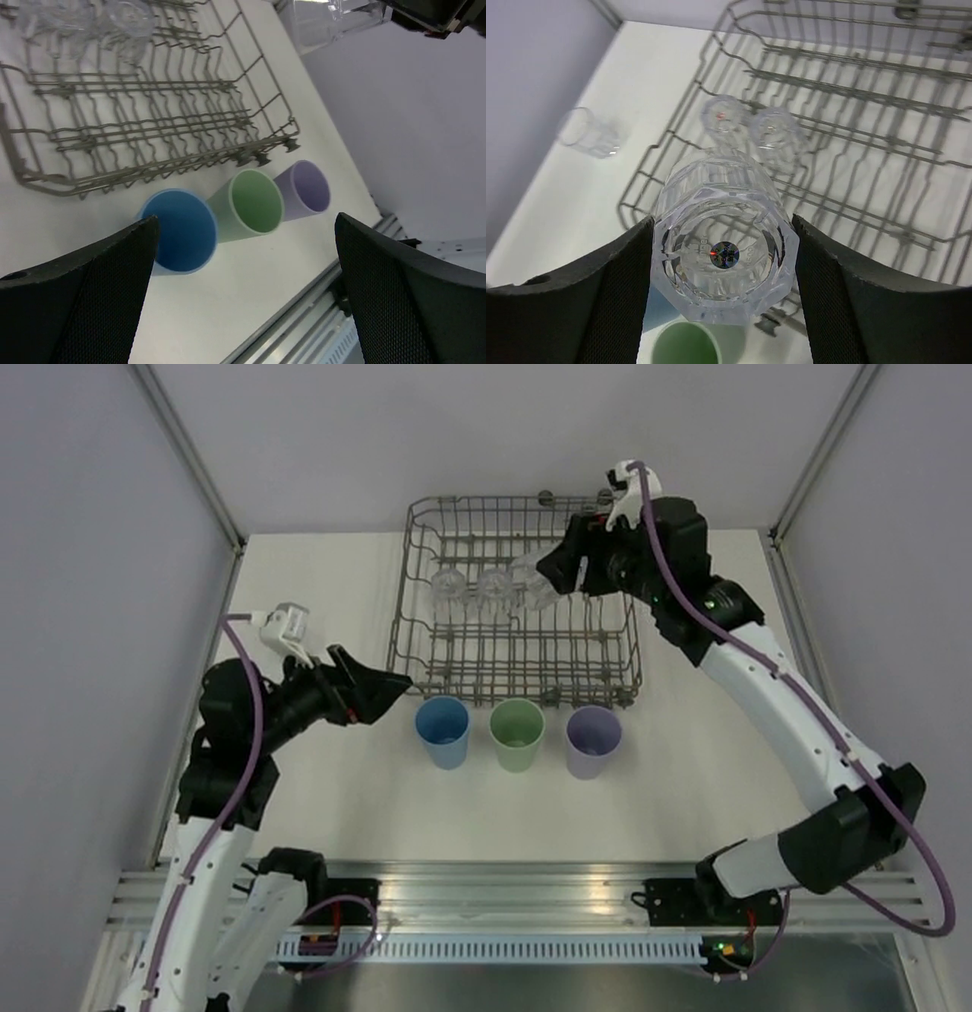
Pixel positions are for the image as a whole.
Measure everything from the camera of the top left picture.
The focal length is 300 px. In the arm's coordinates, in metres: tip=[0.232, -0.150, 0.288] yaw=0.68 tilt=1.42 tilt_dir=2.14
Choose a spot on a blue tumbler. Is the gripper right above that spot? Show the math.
Blue tumbler: pixel (180, 230)
Where the gripper would land: (105, 292)
Offset right in the image: about 0.056 m
Offset up in the image: about 0.069 m
Image right, in the arm's axes = (cos(yaw), sin(yaw)) = (cos(0.68), sin(0.68)) = (0.778, 0.629)
Image up, in the arm's axes = (-sin(yaw), cos(yaw)) = (-0.629, 0.778)
Move = offset right * image right + offset up * image up = 0.056 * (0.778, 0.629) + 0.069 * (-0.629, 0.778) = (0.000, 0.089) m
Goal = tip + move = (0.232, -0.150) + (0.000, 0.089) = (0.232, -0.061) m
Distance to move = sqrt(0.000^2 + 0.089^2) = 0.089 m
Lined up (within 0.02 m)? 0.089 >= 0.02, so no
